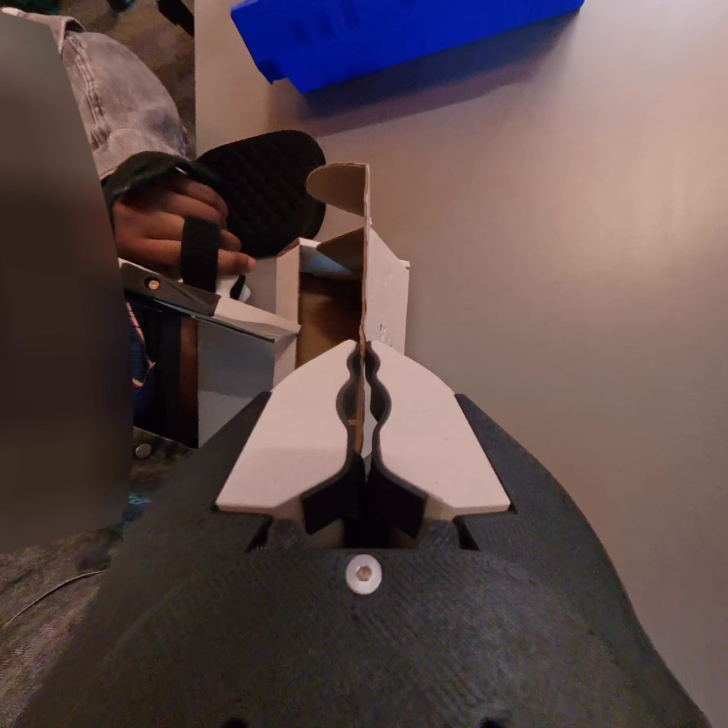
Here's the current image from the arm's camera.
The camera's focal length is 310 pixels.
Prompt: Tell me if the matte beige bench near (551, 275) is beyond 20 inches from the camera. Answer yes or no.
Response: no

Prompt: The spot at pixel (682, 76) or the spot at pixel (216, 87): which one is farther away from the camera?
Response: the spot at pixel (216, 87)

Prompt: Can you tell me which is farther away, the spot at pixel (452, 353) or the spot at pixel (313, 245)?
Response: the spot at pixel (452, 353)

Prompt: What's the depth of the spot at pixel (589, 375) in this frame in inches?
Response: 10.2 inches

Prompt: How much distance separates the camera from the blue plastic bin near (394, 35) in inches?
Response: 10.7 inches

Prompt: Quick check: how far is the matte beige bench near (551, 275) from the blue plastic bin near (394, 35) in inches?
Response: 10.0 inches

